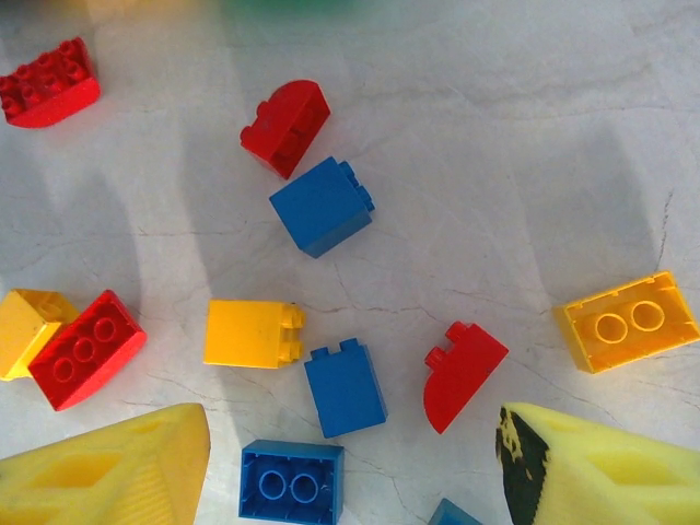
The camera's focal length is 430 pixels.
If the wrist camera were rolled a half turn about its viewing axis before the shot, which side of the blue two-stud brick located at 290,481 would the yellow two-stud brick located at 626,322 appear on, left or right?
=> left
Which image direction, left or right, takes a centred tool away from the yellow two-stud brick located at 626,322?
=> left
